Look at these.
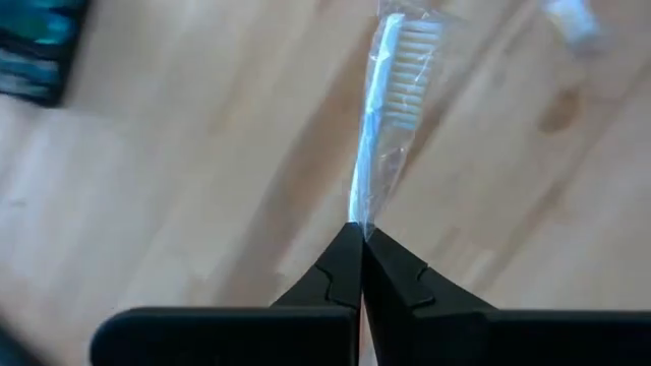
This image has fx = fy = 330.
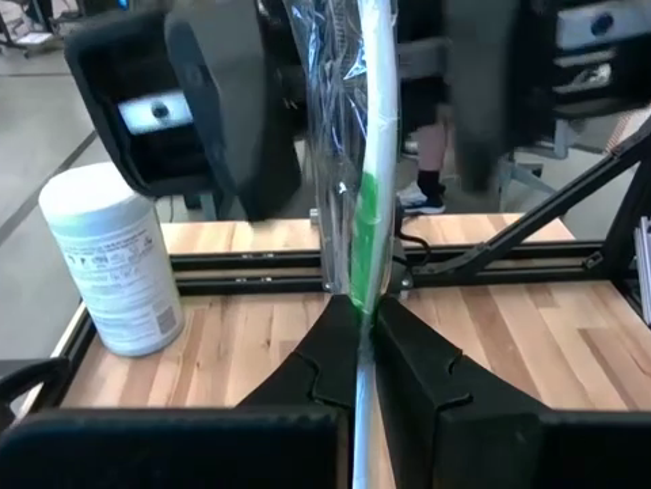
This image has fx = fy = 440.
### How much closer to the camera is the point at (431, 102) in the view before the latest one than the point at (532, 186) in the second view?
207.3 cm.

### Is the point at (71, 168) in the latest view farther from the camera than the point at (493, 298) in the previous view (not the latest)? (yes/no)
Yes.

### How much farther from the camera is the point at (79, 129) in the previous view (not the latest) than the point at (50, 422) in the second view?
27.0 cm.

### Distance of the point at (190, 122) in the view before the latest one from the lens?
28.4 cm.

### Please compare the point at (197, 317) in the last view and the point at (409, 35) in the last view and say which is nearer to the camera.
The point at (409, 35) in the last view.

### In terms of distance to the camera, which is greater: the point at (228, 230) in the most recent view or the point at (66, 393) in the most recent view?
The point at (228, 230) in the most recent view.

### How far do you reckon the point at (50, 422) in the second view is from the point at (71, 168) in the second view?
326.9 cm.

